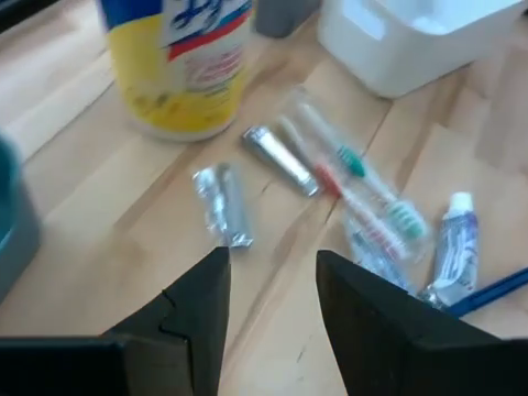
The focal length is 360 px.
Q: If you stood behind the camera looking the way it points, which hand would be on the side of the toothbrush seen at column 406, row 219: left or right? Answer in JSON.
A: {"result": "right"}
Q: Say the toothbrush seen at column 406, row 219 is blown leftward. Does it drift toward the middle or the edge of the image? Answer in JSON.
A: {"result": "the middle"}
